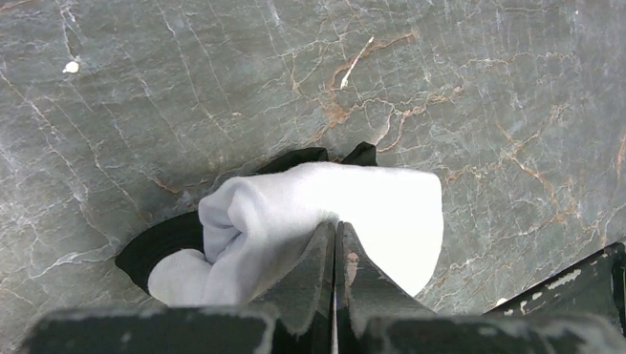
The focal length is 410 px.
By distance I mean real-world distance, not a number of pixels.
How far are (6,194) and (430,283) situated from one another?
7.73 inches

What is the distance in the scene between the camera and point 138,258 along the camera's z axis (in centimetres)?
14.9

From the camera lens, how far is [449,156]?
23.5cm

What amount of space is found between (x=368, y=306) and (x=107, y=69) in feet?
0.41

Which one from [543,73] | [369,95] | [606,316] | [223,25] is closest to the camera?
[223,25]

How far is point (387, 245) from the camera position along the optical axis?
0.515 ft

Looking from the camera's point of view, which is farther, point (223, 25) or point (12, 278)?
point (223, 25)

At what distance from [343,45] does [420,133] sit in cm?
6.5

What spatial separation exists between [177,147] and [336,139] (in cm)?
7.3

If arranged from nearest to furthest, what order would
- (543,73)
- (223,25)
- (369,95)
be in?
1. (223,25)
2. (369,95)
3. (543,73)

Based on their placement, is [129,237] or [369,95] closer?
[129,237]

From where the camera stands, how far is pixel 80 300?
0.15 meters

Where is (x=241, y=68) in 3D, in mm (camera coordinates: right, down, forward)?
(-29, -45, 173)

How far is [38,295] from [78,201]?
3.3 centimetres

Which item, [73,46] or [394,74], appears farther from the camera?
[394,74]

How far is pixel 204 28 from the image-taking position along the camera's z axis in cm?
16.6

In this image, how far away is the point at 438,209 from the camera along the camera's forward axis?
172mm

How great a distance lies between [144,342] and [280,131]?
153mm

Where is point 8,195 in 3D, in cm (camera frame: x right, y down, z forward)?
(-9.6, 0.6, 13.7)

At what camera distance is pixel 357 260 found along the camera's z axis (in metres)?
0.10

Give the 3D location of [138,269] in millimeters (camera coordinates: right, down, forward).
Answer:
(-61, 32, 147)

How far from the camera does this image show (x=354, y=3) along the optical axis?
20.0 cm

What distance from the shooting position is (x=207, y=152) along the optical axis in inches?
6.59
